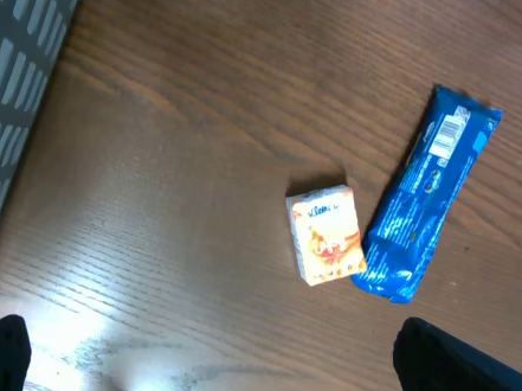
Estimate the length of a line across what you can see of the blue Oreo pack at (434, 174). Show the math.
True size ~ 18.6 cm
Opposite edges: (377, 294), (471, 99)
Size in pixels = sqrt((471 - 377)**2 + (294 - 99)**2) = 216 px
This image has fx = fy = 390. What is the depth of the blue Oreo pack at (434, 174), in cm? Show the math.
Depth = focal length * true size / size in pixels = 390 * 18.6 / 216 = 33.6 cm
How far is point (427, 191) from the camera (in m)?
0.323
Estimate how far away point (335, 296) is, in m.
0.354
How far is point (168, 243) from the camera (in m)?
0.329
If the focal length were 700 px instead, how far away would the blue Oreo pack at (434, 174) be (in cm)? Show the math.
Depth = focal length * true size / size in pixels = 700 * 18.6 / 216 = 60.3 cm
